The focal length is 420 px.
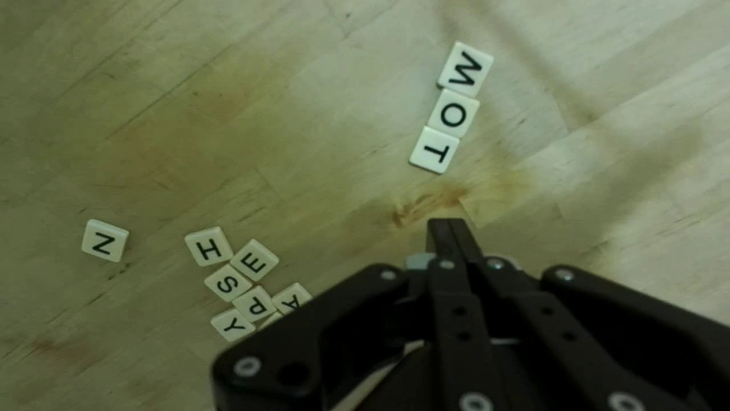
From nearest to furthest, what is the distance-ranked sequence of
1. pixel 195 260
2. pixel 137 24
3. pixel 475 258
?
pixel 475 258 < pixel 137 24 < pixel 195 260

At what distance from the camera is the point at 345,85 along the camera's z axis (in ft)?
0.60

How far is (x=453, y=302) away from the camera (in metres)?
0.10

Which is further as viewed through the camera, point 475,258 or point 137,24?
point 137,24

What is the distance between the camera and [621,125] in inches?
7.86

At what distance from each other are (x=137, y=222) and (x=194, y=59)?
89mm

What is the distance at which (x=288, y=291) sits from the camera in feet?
0.76

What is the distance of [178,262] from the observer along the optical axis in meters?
0.22

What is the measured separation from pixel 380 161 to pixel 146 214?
0.391 ft

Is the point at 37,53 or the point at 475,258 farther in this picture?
the point at 37,53

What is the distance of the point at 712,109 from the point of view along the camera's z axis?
0.650ft

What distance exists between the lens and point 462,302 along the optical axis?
0.10 meters

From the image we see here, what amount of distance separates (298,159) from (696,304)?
25.3cm

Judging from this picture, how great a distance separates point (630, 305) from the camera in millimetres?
106

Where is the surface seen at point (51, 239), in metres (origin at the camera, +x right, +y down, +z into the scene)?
(-0.161, 0.016, 0.212)

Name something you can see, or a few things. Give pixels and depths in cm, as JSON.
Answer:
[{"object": "tile", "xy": [466, 70], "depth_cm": 18.3}]

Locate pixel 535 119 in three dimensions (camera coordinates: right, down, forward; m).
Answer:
(0.078, -0.041, 0.196)

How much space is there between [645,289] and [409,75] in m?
0.19
